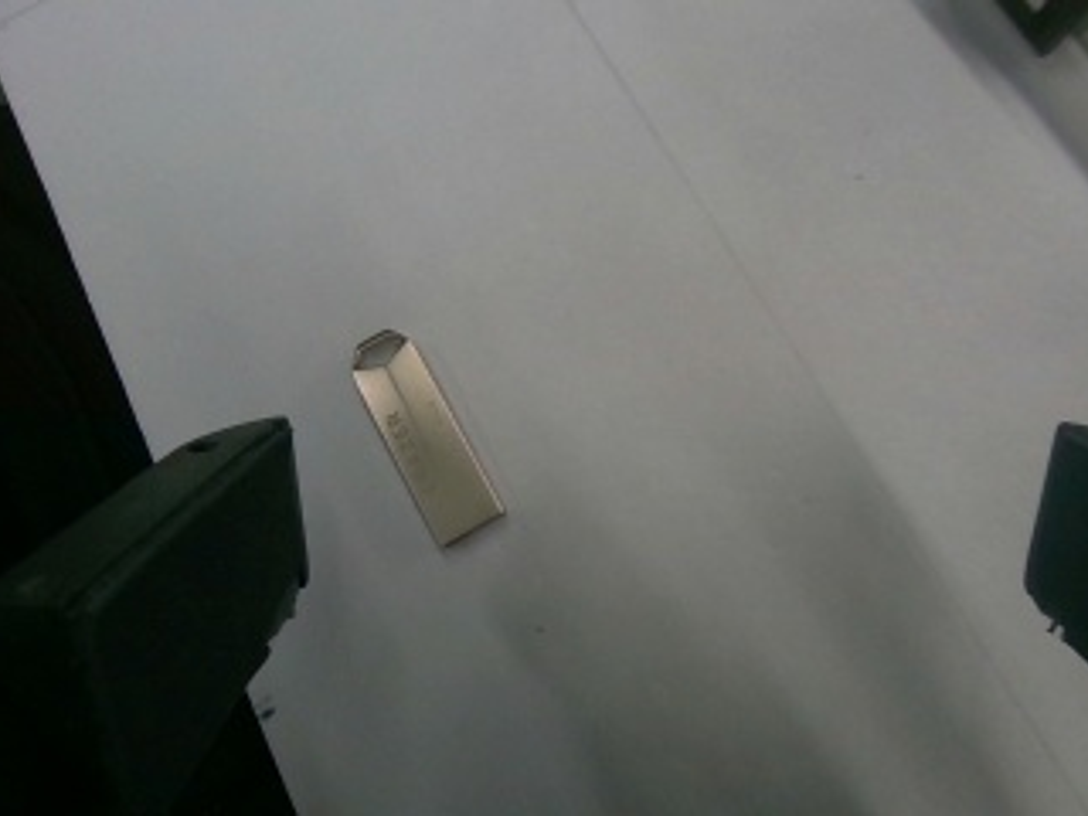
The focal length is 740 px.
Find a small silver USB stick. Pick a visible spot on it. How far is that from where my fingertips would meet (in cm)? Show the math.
Where the fingertips would meet: at (652, 450), depth ≈ 11.2 cm
Small silver USB stick: at (430, 440), depth ≈ 13.0 cm
Forward = object depth - fingertip depth = 13.0 - 11.2 = 1.8 cm
Right of the fingertips ≈ -3.8 cm
Down from the fingertips ≈ -0.1 cm
Straight-line distance = √(forward² + right² + down²) = √(1.8² + (-3.8)² + (-0.1)²) = 4.2 cm
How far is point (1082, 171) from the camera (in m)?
0.13
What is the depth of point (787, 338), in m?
0.13
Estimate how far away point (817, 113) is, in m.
0.14
